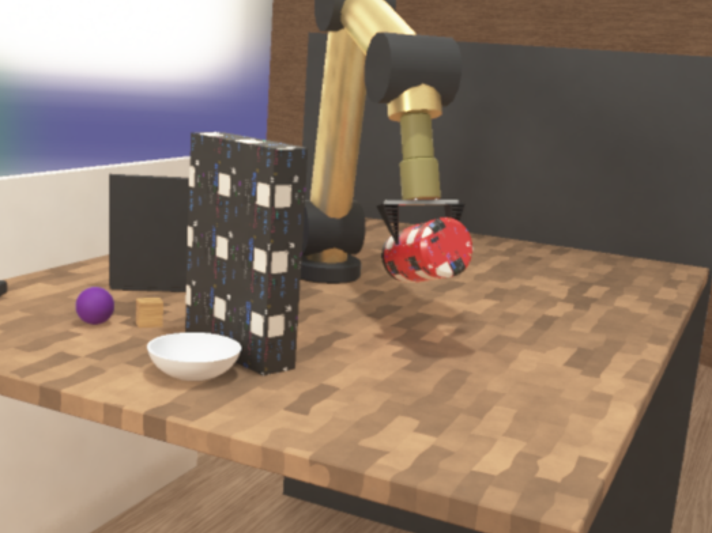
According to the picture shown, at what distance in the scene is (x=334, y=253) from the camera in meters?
1.740

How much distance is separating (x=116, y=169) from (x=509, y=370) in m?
1.378

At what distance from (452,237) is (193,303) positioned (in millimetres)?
382

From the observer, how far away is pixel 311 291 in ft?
5.446

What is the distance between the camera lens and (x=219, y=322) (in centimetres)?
127.1

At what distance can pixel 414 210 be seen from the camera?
2413mm

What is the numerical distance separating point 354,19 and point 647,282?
2.852ft

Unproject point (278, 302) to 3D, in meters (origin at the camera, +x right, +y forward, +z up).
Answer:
(-0.101, 1.199, -0.047)

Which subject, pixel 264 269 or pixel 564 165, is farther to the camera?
pixel 564 165

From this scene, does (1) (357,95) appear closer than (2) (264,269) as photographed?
No

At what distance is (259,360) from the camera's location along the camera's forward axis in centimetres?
121.1

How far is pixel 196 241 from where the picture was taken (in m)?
1.293

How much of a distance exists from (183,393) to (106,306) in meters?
0.293

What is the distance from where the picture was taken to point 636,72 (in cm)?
211.7

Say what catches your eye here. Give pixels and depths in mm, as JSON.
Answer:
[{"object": "block", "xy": [149, 312], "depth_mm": 1377}, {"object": "ball", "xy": [94, 305], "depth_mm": 1347}, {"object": "jar", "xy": [428, 252], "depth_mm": 1288}, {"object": "bowl", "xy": [193, 351], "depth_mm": 1240}]

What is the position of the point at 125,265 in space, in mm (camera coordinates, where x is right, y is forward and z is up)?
(-391, 1561, 1)

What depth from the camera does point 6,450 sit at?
213.4 centimetres
